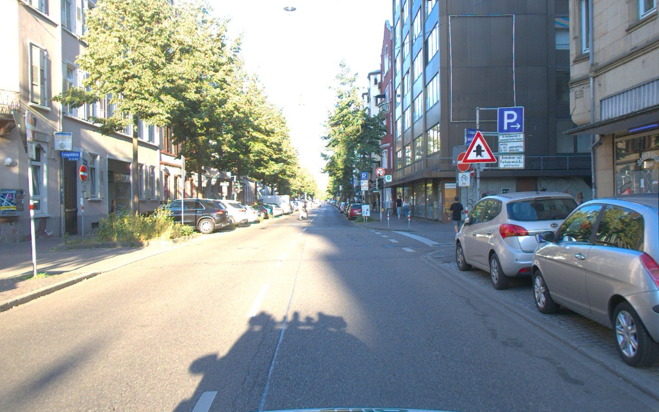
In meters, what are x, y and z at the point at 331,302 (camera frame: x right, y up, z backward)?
(-0.05, -1.45, -8.41)

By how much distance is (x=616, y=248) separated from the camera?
559cm

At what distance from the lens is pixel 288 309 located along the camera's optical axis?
779 centimetres

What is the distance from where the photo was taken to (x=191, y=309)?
795 cm

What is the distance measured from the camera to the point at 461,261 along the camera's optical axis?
41.1ft

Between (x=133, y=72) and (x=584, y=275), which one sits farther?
(x=133, y=72)

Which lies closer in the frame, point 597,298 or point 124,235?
point 597,298

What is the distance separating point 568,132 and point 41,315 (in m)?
12.4

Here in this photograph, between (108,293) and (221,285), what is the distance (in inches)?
76.7

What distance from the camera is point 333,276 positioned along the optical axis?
11.4 meters

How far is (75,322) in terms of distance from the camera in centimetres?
727

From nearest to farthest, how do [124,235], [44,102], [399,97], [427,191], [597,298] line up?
[597,298]
[124,235]
[44,102]
[427,191]
[399,97]

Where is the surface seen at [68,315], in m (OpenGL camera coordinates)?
(-3.69, -1.49, -7.67)

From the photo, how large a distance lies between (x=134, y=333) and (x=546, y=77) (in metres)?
33.6

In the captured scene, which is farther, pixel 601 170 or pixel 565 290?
pixel 601 170

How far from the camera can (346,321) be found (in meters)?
7.06

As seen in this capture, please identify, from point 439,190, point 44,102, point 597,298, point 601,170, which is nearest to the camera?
point 597,298

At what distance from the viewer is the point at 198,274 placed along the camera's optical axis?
1175 centimetres

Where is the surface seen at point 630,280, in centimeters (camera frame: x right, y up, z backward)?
(277, -70, -520)

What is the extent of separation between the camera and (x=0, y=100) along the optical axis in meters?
21.9

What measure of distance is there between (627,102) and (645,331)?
9.67 metres

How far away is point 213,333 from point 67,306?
3.21 metres

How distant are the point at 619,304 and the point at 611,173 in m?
9.78
